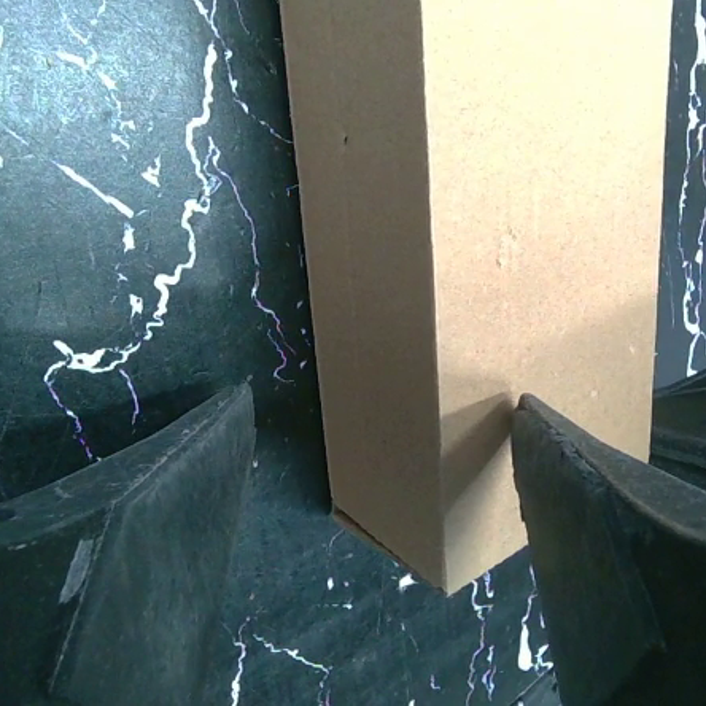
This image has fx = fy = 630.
Euclidean distance to the cardboard near <477, 86> from fingertips: 0.07 m
